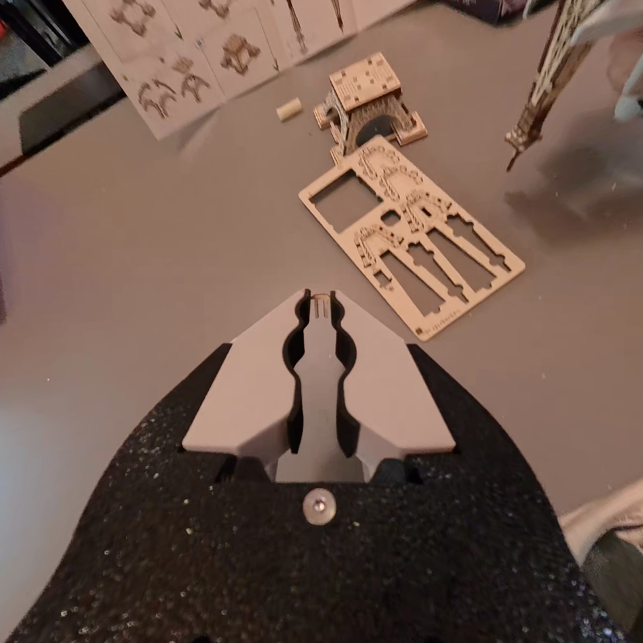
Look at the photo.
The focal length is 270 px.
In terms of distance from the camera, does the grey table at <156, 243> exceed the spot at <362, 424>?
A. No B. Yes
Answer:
B. Yes
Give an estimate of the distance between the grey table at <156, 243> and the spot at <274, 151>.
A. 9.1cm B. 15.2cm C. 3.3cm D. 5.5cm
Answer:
B. 15.2cm
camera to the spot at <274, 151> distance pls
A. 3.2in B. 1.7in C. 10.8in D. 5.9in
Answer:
C. 10.8in
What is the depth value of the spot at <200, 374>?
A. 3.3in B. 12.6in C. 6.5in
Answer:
A. 3.3in
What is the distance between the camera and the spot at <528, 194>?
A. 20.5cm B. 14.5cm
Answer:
A. 20.5cm
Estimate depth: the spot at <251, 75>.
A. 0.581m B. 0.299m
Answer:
B. 0.299m
